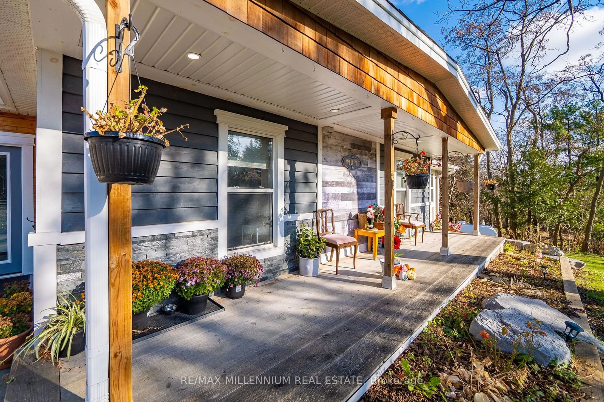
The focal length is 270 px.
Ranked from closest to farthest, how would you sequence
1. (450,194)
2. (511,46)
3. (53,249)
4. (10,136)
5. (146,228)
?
(53,249) → (146,228) → (10,136) → (511,46) → (450,194)

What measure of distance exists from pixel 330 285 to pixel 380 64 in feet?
8.37

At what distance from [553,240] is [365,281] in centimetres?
800

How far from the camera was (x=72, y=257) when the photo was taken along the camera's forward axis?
212cm

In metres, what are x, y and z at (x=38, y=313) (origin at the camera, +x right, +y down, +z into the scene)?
(-1.94, 0.83, 1.97)

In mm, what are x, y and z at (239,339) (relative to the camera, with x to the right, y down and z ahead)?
(-501, 1112, 2158)

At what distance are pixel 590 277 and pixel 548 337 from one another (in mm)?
3889

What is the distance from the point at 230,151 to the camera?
3205 mm

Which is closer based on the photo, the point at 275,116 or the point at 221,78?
the point at 221,78

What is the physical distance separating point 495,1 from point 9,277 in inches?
307

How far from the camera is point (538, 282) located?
3998mm

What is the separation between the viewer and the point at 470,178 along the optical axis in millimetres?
11703

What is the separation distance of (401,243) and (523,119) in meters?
8.85

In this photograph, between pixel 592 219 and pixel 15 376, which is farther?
pixel 592 219

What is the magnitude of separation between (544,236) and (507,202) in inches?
80.0

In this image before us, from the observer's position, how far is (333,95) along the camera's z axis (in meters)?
2.95

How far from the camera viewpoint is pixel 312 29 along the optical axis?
195 centimetres

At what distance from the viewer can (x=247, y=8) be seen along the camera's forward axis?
4.95 feet

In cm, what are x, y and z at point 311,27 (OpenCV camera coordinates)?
(7, -126, 195)

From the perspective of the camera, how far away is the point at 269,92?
2869 millimetres

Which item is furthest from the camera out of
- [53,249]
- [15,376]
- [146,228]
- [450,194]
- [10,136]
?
[450,194]

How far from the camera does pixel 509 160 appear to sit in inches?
351

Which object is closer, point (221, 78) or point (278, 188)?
point (221, 78)
